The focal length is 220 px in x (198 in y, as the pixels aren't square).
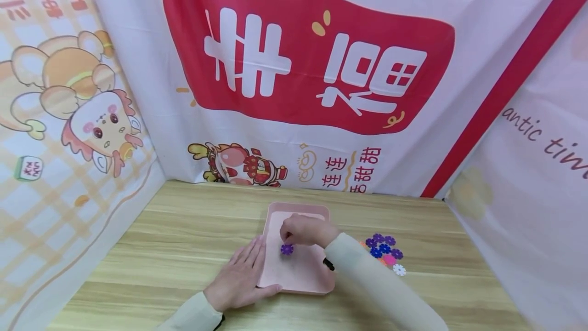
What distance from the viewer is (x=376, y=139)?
675mm

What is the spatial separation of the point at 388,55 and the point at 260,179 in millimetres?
563

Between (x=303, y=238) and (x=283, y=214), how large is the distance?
0.223 meters

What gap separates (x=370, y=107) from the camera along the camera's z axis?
59.6 cm

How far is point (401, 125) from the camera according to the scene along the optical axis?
637 mm

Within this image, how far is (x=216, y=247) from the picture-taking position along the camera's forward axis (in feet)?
1.984

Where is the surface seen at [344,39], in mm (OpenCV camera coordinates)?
(104, -312, 495)

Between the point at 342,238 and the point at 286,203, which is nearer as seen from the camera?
the point at 342,238

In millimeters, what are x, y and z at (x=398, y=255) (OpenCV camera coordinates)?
(279, 281, 619)

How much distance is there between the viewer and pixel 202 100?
60.0 cm

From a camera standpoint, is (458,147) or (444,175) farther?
(444,175)

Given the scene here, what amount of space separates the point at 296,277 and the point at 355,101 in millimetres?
517

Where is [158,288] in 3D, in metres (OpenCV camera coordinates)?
(-0.326, 0.319, 0.515)

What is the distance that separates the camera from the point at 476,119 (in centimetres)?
61.7

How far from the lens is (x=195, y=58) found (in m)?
0.525

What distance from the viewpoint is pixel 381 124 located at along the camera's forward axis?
63.6cm

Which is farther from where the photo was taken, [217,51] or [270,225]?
[270,225]

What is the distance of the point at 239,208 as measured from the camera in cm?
71.2

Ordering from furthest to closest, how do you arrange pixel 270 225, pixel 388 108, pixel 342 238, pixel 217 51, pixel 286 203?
pixel 286 203, pixel 270 225, pixel 388 108, pixel 217 51, pixel 342 238

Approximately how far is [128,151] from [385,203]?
78.9 centimetres

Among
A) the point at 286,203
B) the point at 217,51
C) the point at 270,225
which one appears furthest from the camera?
the point at 286,203

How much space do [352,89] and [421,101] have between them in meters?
0.192

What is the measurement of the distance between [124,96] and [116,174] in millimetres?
215
